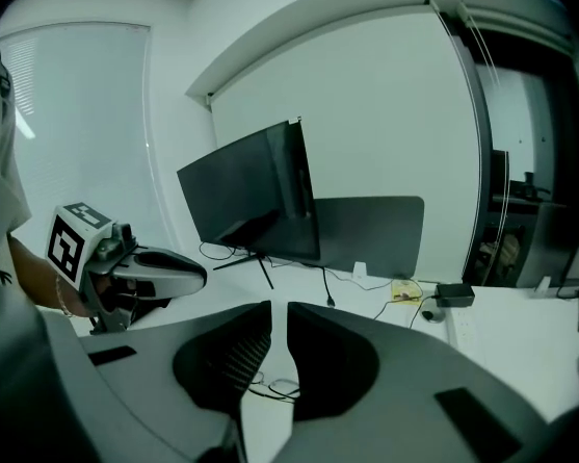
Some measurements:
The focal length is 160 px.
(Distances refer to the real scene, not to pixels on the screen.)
1. Find the distance between the spot at <399, 179> and the spot at <360, 266>. Roughly is fine.
Straight line: 351 mm.
2. Find the distance between the spot at <318, 304> and the spot at <215, 236>. Roughly is fine.
Straight line: 502 mm.
3. Find the distance between the spot at <214, 98> and the spot at <193, 196>. Roughly is fine.
Straight line: 751 mm.
4. Which object lies further away from the lens, the spot at <399, 179> or the spot at <215, 236>?
The spot at <215, 236>, I'd say.
5. The spot at <360, 266> closer than 220 mm to the lens? Yes or no?
No
6. Quick one: depth of the spot at <214, 98>? Roughly is fine.
The spot at <214, 98> sits about 776 mm away.
